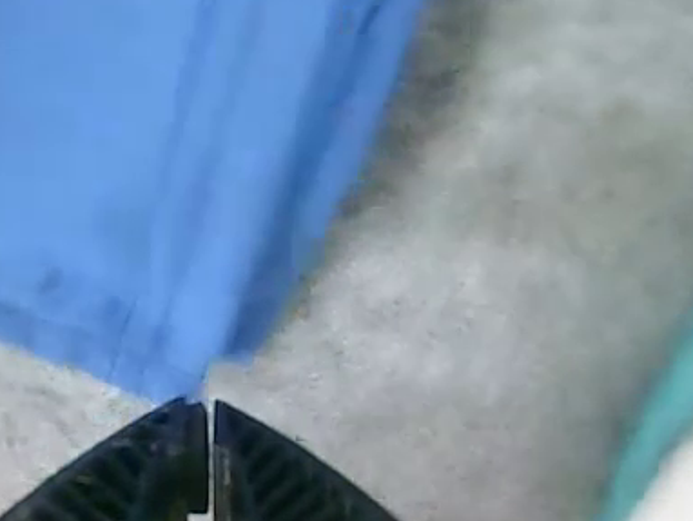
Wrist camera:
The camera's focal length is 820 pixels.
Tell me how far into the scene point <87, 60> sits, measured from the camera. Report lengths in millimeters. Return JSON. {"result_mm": 153}
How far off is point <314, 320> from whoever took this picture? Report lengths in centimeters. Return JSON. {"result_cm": 18.2}
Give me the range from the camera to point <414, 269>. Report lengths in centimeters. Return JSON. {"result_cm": 17.5}
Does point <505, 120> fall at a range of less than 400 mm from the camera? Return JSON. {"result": true}
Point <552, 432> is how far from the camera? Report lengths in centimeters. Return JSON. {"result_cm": 19.4}
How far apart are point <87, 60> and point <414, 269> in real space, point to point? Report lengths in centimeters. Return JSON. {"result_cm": 7.7}
